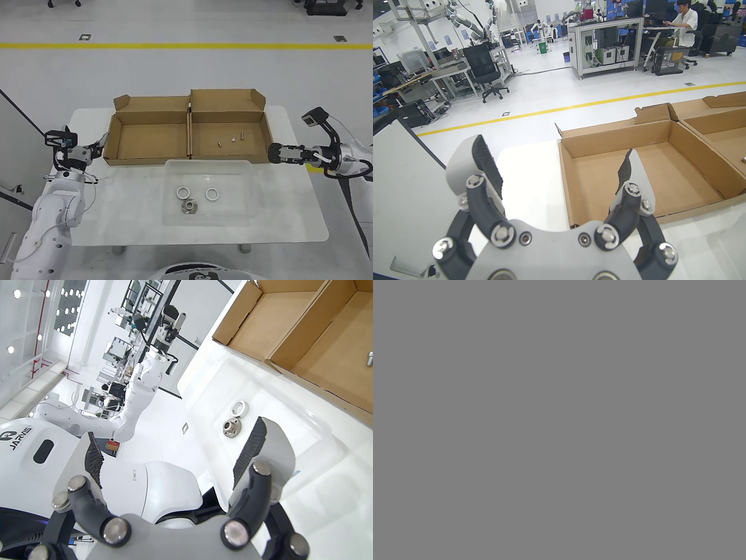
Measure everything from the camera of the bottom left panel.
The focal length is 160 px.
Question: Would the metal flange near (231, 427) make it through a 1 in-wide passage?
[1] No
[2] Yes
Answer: [1]

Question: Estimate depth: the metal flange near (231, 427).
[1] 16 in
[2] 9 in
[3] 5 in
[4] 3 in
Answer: [1]

